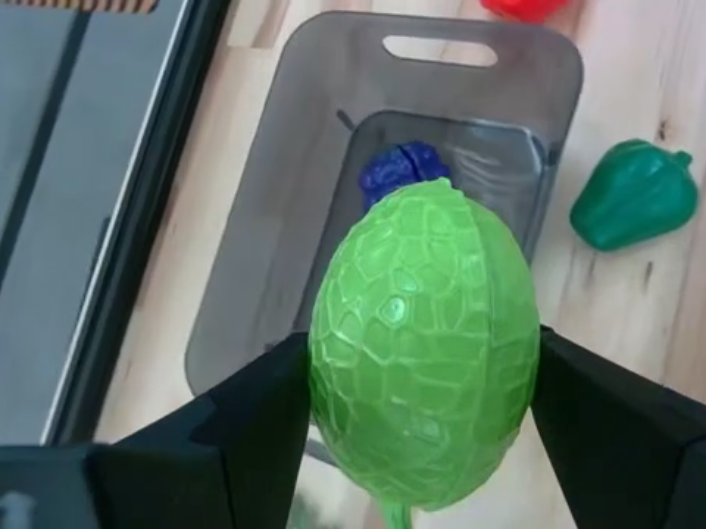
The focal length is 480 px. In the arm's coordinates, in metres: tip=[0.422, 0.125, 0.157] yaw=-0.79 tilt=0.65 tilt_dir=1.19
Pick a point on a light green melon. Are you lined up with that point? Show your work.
Light green melon: pixel (422, 341)
Going straight down, the gripper lands at: (416, 352)
Offset right in the image ≈ 0.007 m
Offset up in the image ≈ 0.000 m
Image right, in the arm's axes = (cos(yaw), sin(yaw)) = (cos(-0.79), sin(-0.79)) = (0.704, -0.710)
Image up, in the arm's axes = (-sin(yaw), cos(yaw)) = (0.710, 0.704)
Move = offset right × image right + offset up × image up = 0.007 × (0.704, -0.710) + 0.000 × (0.710, 0.704) = (0.005, -0.005) m
New position = tip + move = (0.422, 0.125) + (0.005, -0.005) = (0.427, 0.120) m
Distance to move = √(0.005² + (-0.005)²) = 0.007 m
Lined up (within 0.02 m)? 0.007 < 0.02, so yes
